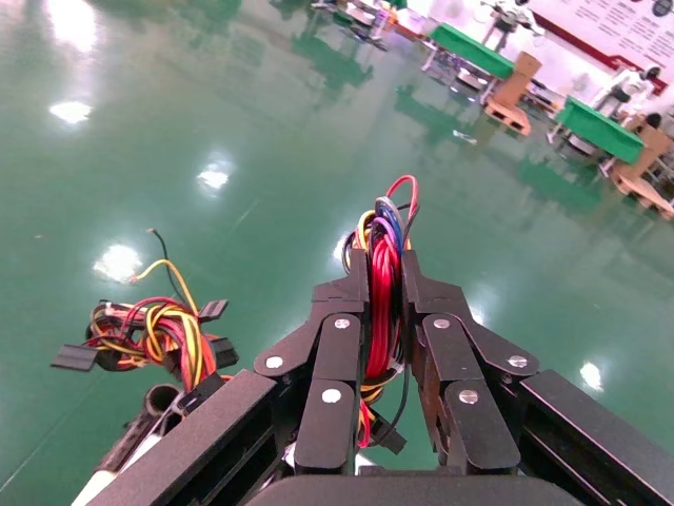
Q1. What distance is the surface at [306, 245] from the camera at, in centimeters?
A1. 208.4 centimeters

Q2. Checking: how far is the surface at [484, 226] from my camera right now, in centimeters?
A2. 306.3 centimeters

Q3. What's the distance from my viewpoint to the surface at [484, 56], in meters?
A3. 5.385 meters

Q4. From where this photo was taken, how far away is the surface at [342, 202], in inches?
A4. 98.0 inches

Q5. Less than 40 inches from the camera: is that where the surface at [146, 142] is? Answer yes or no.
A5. no

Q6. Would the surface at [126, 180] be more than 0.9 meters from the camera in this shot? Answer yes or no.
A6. yes

